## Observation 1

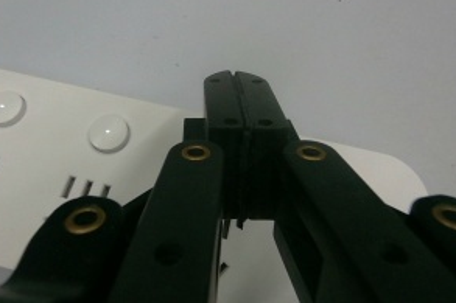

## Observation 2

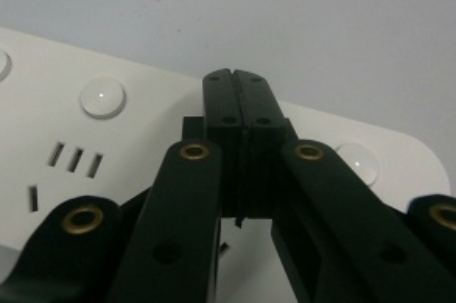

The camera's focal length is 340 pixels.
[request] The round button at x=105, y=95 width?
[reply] My estimate is 1.5 cm.
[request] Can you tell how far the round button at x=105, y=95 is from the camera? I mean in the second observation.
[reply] That's 11.2 cm.
